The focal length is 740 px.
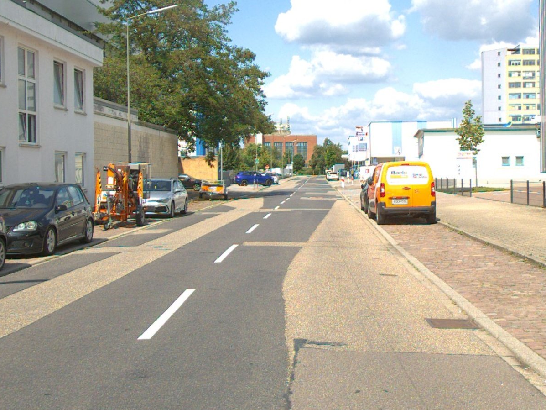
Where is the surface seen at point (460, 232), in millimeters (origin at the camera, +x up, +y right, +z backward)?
(-664, 4800, -18626)

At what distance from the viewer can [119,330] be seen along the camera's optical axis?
795cm

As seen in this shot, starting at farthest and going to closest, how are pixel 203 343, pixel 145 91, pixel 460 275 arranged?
1. pixel 145 91
2. pixel 460 275
3. pixel 203 343

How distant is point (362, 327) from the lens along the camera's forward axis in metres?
7.87

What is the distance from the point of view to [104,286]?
36.7 ft

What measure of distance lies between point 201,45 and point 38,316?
3786cm

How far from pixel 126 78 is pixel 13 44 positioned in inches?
684

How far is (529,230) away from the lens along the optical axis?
672 inches

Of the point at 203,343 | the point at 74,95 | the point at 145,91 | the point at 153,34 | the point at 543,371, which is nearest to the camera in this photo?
the point at 543,371

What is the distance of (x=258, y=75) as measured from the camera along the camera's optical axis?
162 feet

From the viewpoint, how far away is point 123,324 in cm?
822

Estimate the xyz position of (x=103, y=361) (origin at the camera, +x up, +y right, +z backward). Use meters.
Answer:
(-1.32, -1.51, -6.70)

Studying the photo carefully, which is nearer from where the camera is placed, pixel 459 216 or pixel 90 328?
pixel 90 328

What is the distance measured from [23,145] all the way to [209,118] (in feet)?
73.7

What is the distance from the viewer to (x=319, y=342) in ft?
23.5

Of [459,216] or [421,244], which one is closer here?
[421,244]

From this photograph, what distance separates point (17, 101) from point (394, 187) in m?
11.7

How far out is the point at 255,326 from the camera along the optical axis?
26.0 ft

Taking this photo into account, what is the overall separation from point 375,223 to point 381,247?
6418 mm

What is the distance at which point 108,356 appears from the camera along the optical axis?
22.2ft

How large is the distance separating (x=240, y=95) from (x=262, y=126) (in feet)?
10.2

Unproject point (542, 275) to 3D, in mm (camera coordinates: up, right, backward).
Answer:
(-1048, 4204, -11364)

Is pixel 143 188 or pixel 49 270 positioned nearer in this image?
pixel 49 270
